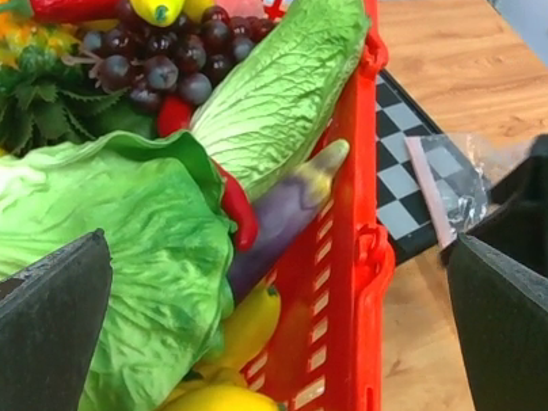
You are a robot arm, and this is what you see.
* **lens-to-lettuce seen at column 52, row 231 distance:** 24.1 centimetres
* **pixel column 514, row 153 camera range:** 74.7 centimetres
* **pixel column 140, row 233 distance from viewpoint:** 24.9 centimetres
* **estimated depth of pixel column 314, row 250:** 34.4 centimetres
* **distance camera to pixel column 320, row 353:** 29.2 centimetres
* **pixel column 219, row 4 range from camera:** 44.5 centimetres
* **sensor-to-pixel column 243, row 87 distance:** 36.7 centimetres
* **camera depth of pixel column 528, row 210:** 32.9 centimetres
